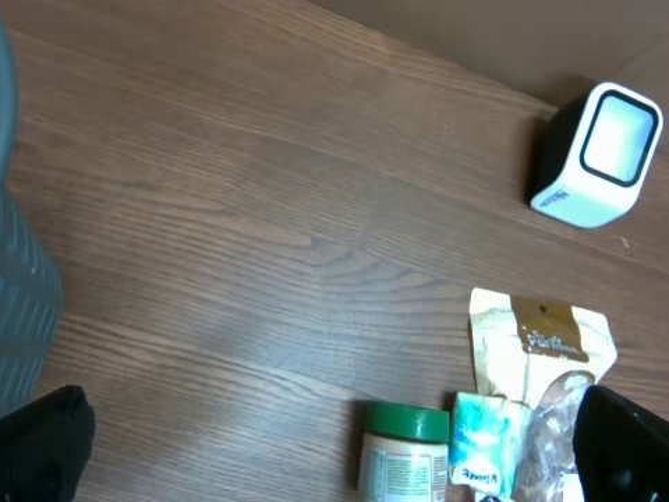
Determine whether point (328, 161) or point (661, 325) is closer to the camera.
point (328, 161)
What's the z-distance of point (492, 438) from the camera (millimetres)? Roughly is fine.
393 mm
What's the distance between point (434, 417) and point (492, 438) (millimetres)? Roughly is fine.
76 mm
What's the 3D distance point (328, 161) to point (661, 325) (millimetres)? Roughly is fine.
421 mm
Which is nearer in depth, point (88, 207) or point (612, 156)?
point (88, 207)
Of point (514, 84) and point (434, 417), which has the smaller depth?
point (434, 417)
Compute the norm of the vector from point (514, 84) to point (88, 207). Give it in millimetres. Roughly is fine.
483 mm
